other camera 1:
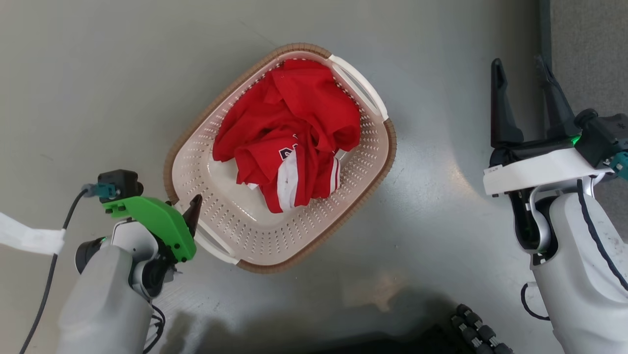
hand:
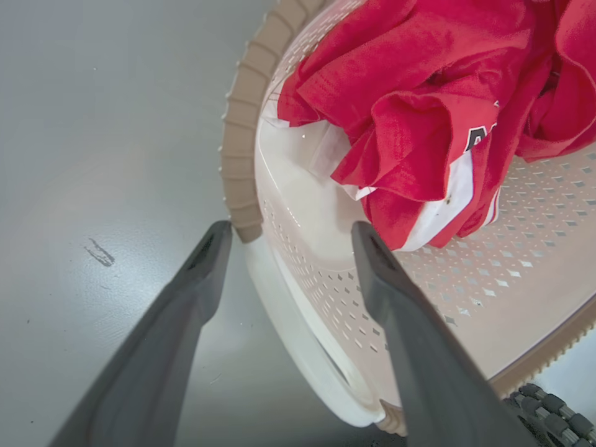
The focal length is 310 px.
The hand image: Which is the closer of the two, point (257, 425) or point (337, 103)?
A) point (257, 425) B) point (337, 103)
B
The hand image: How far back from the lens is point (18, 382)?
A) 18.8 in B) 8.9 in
B
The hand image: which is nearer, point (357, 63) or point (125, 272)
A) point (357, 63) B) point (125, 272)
A
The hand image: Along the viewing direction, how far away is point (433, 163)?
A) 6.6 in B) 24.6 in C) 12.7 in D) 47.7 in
A
